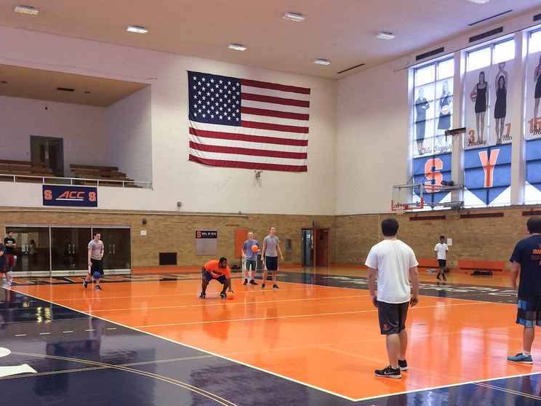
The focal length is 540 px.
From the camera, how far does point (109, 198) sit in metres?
29.6

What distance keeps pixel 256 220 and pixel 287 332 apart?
79.9 feet

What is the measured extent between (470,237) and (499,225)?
6.25 feet

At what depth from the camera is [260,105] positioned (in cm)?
3428

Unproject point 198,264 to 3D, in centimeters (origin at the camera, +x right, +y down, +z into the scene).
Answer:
(-432, 371, 3259)

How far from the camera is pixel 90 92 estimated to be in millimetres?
31932

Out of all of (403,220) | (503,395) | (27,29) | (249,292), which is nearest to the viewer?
(503,395)

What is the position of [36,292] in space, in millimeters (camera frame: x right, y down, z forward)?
(-7760, 2957, 17865)

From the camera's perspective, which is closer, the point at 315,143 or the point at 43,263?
the point at 43,263

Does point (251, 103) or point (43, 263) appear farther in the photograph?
point (251, 103)

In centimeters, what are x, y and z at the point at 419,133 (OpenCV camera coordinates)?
(881, -410, 3196)

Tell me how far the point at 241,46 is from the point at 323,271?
44.4ft

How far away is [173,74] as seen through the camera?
31.6 m

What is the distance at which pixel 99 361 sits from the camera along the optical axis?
747cm

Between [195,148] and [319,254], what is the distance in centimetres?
1172

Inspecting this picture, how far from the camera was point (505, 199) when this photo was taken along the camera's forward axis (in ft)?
89.7

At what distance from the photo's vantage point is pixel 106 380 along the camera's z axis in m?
6.39

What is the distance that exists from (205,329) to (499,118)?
22571 millimetres

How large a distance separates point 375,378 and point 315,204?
99.2 feet

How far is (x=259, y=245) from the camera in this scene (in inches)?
1356

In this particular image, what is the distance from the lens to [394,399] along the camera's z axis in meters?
5.75

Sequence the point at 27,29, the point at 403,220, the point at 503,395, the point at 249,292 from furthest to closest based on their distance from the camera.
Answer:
1. the point at 403,220
2. the point at 27,29
3. the point at 249,292
4. the point at 503,395
